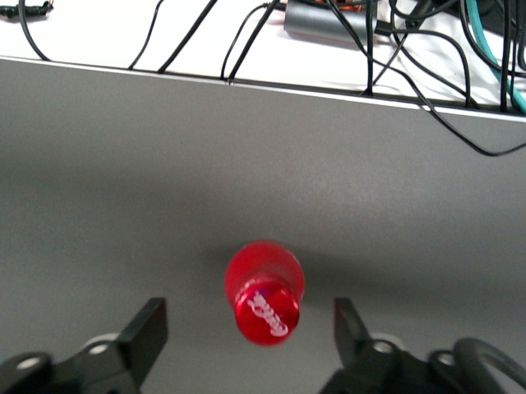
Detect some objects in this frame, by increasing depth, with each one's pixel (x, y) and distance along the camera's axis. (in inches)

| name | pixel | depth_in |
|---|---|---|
| red bottle | [264, 284] | 6.9 |
| black cable | [370, 31] | 12.8 |
| gray metal device | [304, 19] | 12.9 |
| black cable | [504, 87] | 13.0 |
| black cable | [467, 93] | 13.2 |
| black cable | [463, 17] | 13.3 |

